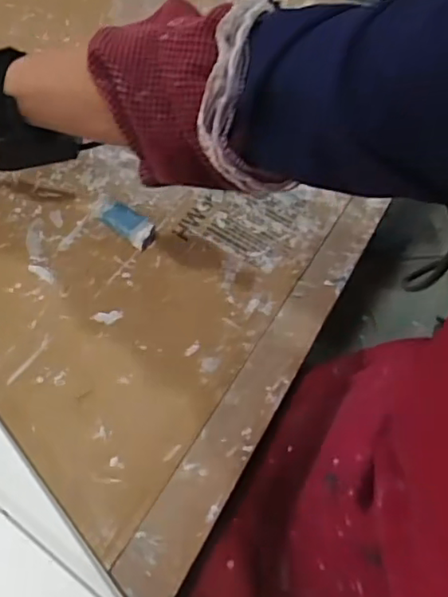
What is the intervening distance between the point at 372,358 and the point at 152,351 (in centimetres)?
17.4

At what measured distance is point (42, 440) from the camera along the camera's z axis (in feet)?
1.284

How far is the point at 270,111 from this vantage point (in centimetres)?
29.5

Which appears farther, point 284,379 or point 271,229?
point 271,229

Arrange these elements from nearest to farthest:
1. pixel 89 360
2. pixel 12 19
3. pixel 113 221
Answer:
pixel 89 360 < pixel 113 221 < pixel 12 19

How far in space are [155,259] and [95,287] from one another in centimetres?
5.5

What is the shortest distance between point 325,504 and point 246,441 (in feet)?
0.214

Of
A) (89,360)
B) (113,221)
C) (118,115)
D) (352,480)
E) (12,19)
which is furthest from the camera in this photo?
(12,19)

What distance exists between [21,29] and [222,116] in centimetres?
37.0

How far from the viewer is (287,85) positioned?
0.290 m

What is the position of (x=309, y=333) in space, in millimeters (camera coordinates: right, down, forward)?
(62, 27, 482)

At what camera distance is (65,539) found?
348 mm

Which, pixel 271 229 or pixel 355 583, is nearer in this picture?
pixel 355 583

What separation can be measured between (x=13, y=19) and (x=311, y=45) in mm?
412

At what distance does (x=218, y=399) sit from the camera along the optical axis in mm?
434

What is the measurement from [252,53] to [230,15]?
0.95 inches

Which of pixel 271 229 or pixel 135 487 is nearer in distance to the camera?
pixel 135 487

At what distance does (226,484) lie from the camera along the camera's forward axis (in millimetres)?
412

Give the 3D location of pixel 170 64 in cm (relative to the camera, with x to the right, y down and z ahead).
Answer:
(-3.1, -12.8, 31.9)

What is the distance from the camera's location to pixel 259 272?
490 mm

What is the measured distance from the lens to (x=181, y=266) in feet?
1.564

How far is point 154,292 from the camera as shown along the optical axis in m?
0.462

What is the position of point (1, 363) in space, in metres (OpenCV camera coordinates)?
(-0.162, 0.048, 0.409)
